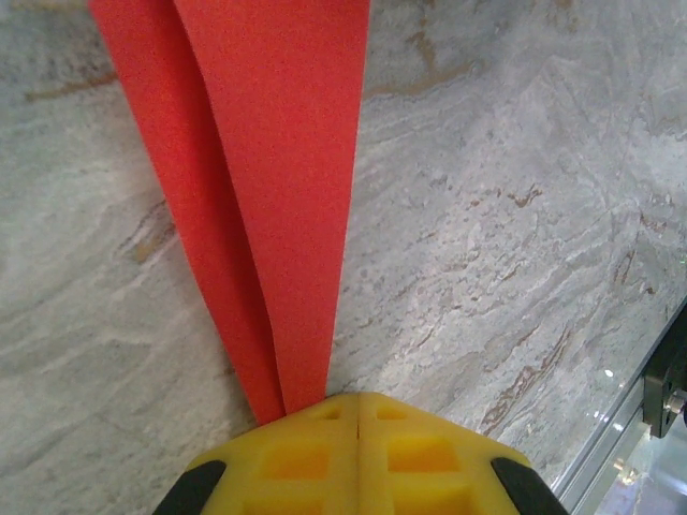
Prompt: Which has the larger depth value, the red paper at (279, 161) or the metal rail at (612, 451)?
Response: metal rail

Prompt: Which is farther out, the point at (619, 459) or the point at (313, 210)?
Response: point at (619, 459)

Prompt: how far away is the point at (531, 405) from the camera in this shot
Answer in centimeters. Round it.
Response: 15

